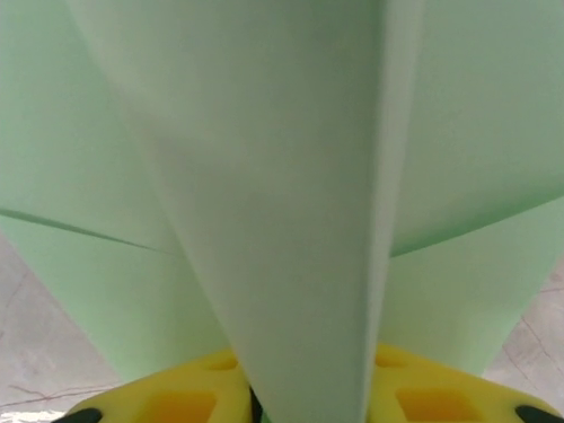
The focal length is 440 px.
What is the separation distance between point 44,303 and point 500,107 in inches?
3.60

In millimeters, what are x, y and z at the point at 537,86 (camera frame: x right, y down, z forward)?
(43, -21, 71)

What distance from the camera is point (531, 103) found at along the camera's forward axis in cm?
7.2

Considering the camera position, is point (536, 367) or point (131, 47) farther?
point (536, 367)

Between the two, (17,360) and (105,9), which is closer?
(105,9)

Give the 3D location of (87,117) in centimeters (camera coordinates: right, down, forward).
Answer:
(-3.2, -1.6, 7.3)

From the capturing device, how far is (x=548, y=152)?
0.246 feet

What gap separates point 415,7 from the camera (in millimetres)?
66

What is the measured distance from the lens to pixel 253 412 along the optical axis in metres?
0.071

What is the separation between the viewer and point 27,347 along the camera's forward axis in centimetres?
9.2

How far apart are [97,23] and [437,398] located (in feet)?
0.257

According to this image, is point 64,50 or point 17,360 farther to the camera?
point 17,360

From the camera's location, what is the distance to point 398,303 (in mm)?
87

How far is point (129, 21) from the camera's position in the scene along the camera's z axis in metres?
0.067

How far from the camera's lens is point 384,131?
0.242 ft

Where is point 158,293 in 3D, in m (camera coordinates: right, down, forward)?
(-0.024, 0.016, 0.087)

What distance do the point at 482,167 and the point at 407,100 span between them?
1.8cm

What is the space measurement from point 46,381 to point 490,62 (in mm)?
106

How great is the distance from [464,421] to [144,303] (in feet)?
0.196

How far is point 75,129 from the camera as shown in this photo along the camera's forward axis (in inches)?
2.92

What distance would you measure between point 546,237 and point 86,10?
88mm
